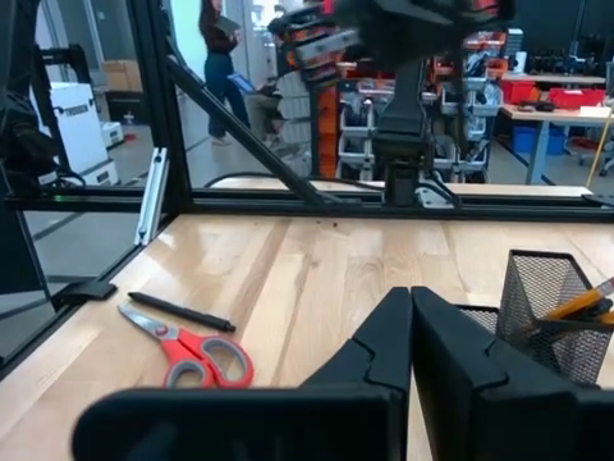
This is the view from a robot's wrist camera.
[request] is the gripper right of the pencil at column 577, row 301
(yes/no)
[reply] no
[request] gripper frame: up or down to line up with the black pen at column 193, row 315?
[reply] You'd move down.
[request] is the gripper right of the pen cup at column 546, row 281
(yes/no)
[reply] no
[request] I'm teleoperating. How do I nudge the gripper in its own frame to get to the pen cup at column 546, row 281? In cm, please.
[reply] It's 13.8 cm to the right, 10.3 cm down and 21.1 cm forward.
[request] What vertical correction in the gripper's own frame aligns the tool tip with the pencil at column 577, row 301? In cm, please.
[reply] In gripper coordinates, the vertical correction needed to align with the pencil at column 577, row 301 is 8.6 cm down.
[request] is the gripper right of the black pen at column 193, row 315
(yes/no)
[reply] yes
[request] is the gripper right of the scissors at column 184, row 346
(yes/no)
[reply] yes
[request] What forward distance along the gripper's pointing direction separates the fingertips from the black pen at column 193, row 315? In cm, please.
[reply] Estimated 26.4 cm.
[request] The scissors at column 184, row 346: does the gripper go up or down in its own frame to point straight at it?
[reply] The gripper should go down.
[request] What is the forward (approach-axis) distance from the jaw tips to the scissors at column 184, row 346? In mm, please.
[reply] 215 mm.
